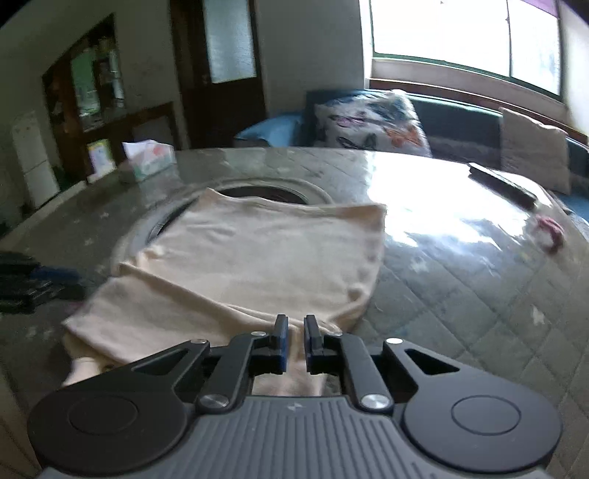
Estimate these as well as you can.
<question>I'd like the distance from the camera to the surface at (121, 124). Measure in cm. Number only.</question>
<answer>187.1</answer>
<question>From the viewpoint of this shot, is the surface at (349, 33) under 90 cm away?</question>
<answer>No</answer>
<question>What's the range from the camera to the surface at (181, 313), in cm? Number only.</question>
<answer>21.8</answer>
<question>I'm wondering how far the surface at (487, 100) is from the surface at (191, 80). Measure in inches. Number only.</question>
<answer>100.7</answer>
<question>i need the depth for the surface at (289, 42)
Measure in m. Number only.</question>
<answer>1.538</answer>
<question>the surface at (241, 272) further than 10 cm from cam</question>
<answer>Yes</answer>
